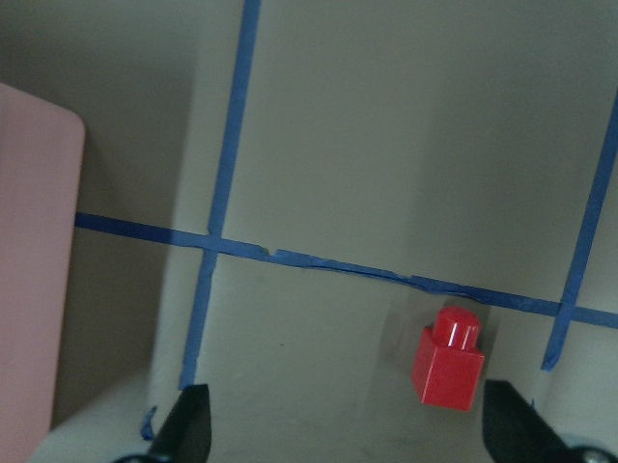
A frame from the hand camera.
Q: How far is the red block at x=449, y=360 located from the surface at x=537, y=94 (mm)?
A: Looks like 173mm.
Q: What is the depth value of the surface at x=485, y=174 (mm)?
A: 285mm from the camera.
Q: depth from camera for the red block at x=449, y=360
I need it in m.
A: Estimated at 0.268m.
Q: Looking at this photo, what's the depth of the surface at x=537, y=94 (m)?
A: I'd estimate 0.278m.
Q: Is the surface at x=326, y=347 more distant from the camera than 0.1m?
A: Yes.
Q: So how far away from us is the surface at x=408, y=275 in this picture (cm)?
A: Maybe 29.4cm.
